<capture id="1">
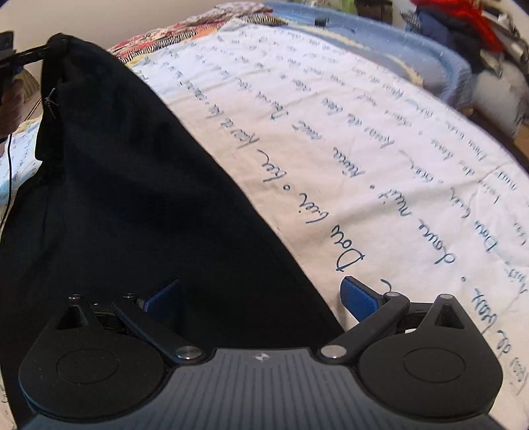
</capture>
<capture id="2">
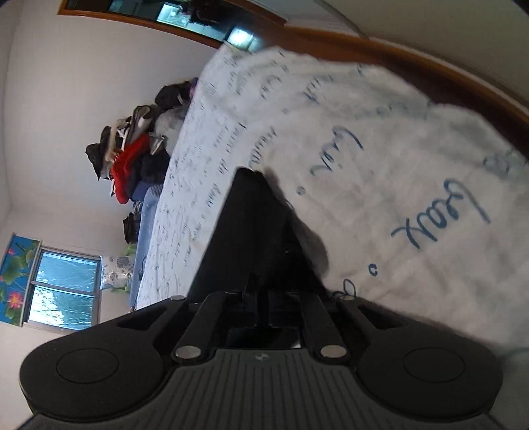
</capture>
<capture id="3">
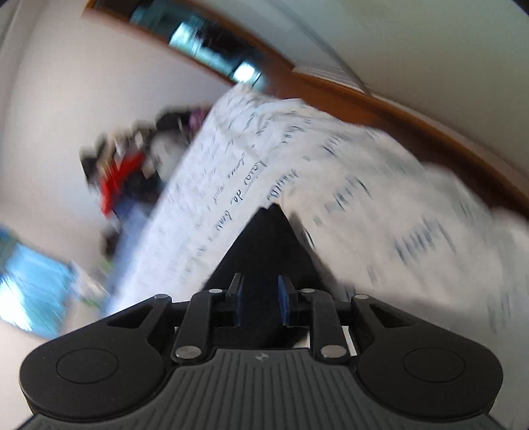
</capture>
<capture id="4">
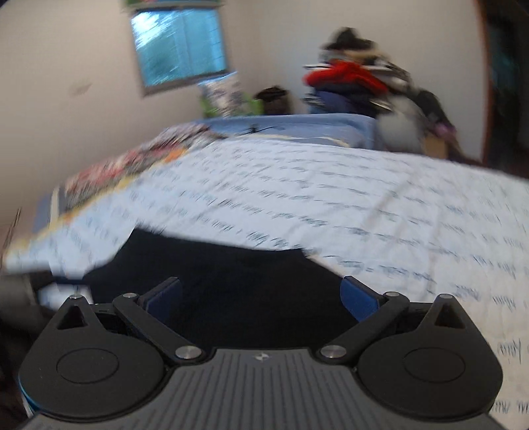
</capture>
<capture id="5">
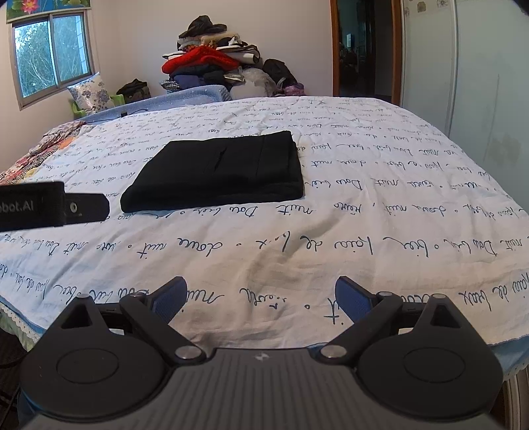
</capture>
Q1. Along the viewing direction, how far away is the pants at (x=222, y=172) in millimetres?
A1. 343 mm

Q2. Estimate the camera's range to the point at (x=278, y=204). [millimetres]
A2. 277 mm

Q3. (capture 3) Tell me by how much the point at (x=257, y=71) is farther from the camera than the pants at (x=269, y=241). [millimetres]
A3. 2150 mm

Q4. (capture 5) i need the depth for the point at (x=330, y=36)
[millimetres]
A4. 1998 mm

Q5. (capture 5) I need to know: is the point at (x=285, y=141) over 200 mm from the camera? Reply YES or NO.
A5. YES

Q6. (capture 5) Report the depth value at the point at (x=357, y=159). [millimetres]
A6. 361 mm

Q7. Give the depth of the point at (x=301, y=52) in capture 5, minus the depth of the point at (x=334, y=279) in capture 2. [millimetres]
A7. 2039 mm

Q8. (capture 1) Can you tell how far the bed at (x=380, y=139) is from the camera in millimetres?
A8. 258 mm

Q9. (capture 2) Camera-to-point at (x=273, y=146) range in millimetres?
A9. 195 mm

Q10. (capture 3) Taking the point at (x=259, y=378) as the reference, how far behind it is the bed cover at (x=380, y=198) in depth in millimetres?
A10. 101 mm

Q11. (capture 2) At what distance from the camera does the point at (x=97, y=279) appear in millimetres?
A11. 2526 mm

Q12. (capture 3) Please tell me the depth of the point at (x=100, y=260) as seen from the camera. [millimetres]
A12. 2811 mm

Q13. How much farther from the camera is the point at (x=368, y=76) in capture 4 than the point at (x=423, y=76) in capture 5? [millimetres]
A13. 597 mm

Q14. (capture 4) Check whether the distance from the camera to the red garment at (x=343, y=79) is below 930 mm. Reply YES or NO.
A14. NO

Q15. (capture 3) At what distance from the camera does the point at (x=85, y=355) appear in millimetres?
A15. 45 mm

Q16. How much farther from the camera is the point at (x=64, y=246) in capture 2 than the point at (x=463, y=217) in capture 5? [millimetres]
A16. 2247 mm

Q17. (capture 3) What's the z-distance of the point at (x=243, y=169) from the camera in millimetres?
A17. 336 mm

